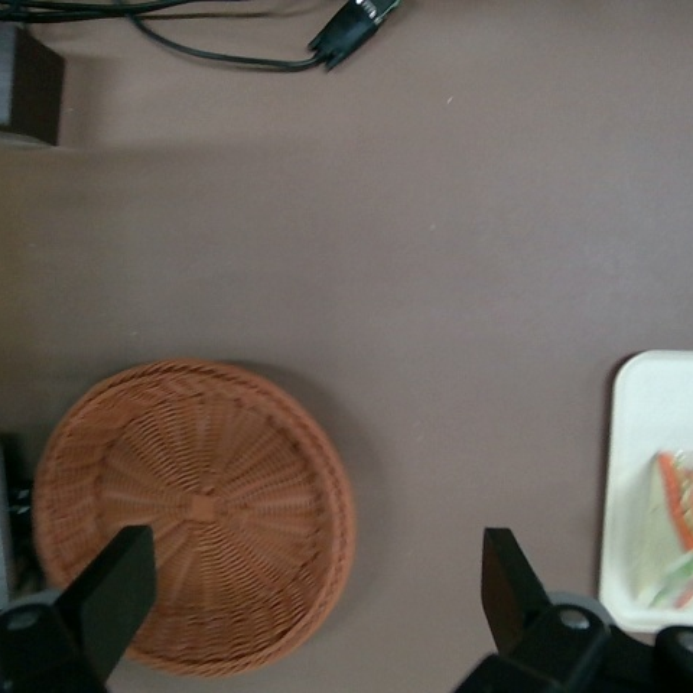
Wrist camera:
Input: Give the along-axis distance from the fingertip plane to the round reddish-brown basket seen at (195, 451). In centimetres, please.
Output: 35.2 cm
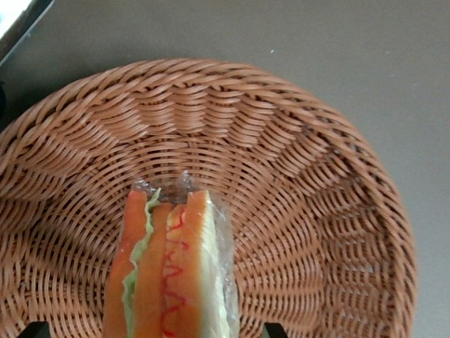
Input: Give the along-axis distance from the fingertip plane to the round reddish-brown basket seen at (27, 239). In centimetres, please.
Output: 7.8 cm
